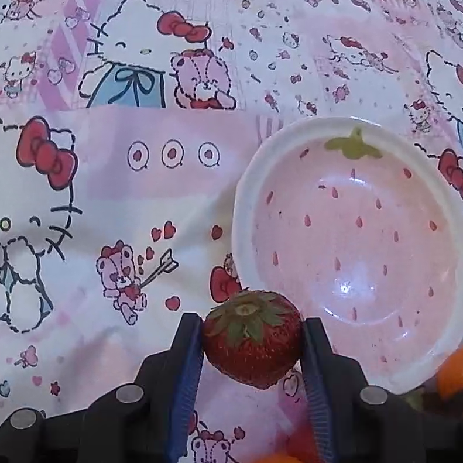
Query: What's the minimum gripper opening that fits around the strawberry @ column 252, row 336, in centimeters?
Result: 3.1 cm
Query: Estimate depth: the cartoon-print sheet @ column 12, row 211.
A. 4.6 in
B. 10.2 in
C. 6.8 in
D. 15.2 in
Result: C.
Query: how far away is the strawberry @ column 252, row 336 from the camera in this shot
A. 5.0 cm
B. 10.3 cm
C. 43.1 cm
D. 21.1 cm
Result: B.
